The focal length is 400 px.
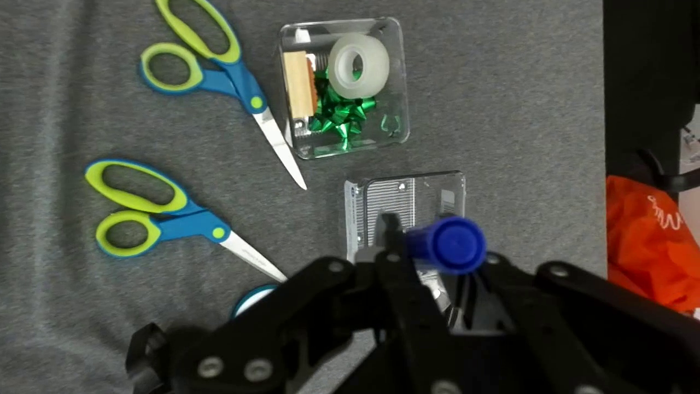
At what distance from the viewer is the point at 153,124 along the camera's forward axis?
34.3 centimetres

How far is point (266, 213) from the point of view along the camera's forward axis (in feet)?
1.28

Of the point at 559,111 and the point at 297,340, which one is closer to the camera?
the point at 297,340

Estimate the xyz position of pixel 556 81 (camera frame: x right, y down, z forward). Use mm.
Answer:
(251, -143, 488)

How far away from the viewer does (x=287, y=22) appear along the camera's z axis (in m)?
0.36

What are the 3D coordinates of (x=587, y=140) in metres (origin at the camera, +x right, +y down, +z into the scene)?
(0.307, -0.076, 0.520)

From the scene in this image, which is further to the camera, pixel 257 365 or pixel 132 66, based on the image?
pixel 132 66

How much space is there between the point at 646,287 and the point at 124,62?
1.66 meters

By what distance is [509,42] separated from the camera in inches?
17.91

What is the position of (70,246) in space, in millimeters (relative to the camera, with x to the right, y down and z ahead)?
(-233, 39, 336)

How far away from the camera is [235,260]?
1.268ft

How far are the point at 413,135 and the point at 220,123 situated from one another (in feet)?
0.65

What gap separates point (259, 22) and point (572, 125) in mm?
398

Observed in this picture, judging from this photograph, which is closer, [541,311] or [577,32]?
[541,311]

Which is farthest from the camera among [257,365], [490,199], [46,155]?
[490,199]

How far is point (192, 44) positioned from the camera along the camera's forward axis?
334 millimetres

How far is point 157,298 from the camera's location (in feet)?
1.21

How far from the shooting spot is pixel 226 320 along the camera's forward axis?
0.39 metres

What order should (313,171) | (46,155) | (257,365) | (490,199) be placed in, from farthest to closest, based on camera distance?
(490,199) > (313,171) > (46,155) > (257,365)

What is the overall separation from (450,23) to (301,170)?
22.3 cm

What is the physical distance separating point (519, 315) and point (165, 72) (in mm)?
342

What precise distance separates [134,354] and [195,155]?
0.17 m

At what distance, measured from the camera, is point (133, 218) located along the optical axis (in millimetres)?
341
